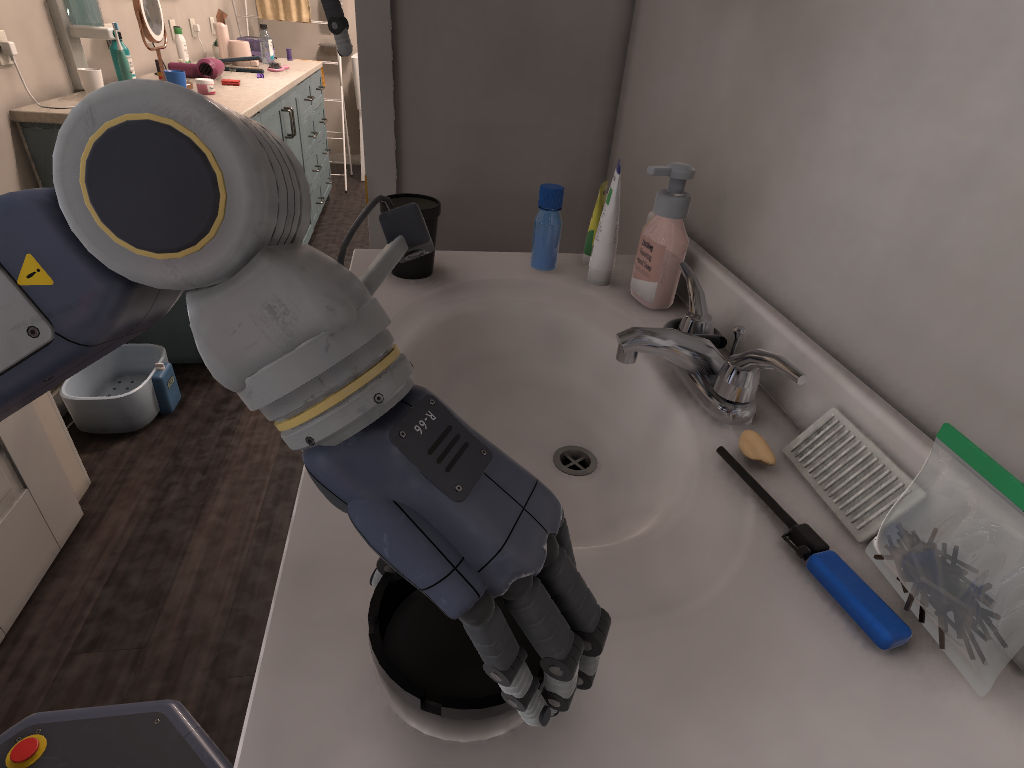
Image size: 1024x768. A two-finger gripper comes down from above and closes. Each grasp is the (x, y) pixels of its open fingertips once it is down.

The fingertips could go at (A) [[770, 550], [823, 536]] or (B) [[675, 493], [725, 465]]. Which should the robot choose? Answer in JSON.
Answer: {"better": "A", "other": "finger_hits_object"}

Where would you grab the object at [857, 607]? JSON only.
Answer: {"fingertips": [[787, 570], [831, 544]]}

